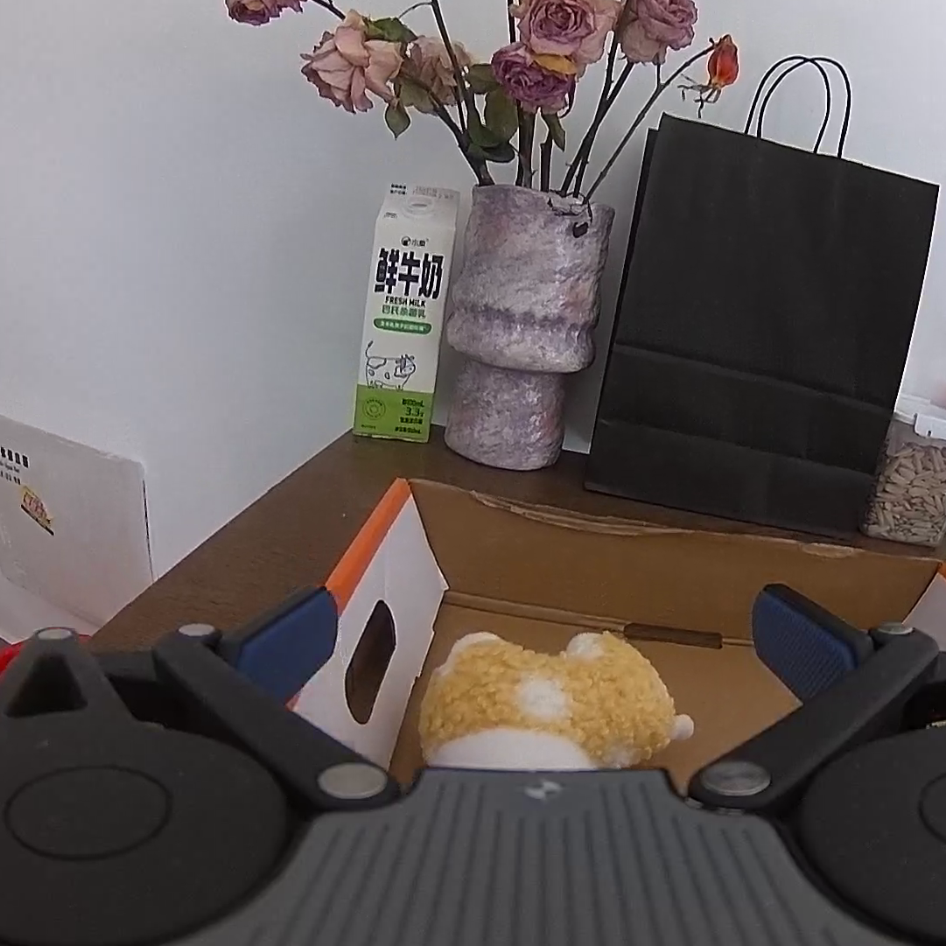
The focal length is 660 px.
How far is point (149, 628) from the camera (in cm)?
27.6
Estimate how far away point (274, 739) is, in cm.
6.5
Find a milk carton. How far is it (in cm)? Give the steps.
Pixel: (408, 283)
Endpoints: (388, 438), (420, 186)
Span in pixels = √((420 − 388)² + (438 − 186)²) = 254 px
Real span ≈ 23.3 cm
Depth = focal length × real span / span in pixels = 660 × 23.3 / 254 = 60.5 cm
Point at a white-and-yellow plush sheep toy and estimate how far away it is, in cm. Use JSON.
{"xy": [505, 706], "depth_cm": 20.8}
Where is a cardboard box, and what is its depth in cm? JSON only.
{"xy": [442, 564], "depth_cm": 35.1}
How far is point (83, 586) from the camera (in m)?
0.839
